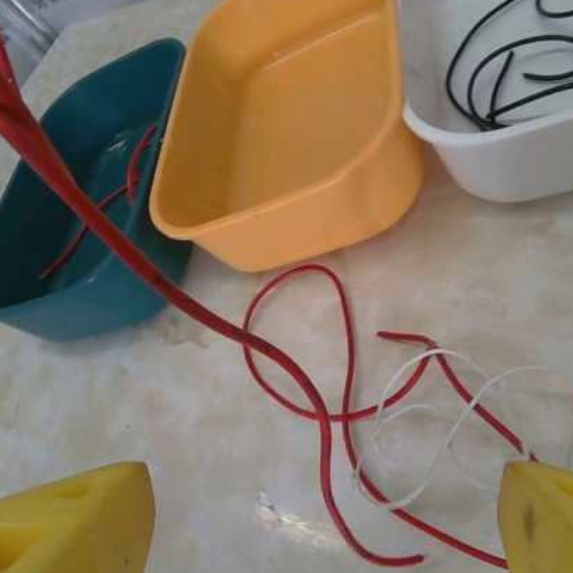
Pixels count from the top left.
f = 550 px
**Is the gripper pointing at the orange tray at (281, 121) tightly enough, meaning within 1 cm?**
no

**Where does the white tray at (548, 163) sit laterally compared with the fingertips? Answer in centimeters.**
Roughly 10.1 cm to the right.

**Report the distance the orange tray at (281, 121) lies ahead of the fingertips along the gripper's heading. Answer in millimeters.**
Still 358 mm.

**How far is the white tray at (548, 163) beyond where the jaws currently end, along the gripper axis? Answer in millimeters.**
Roughly 176 mm ahead of the tips.

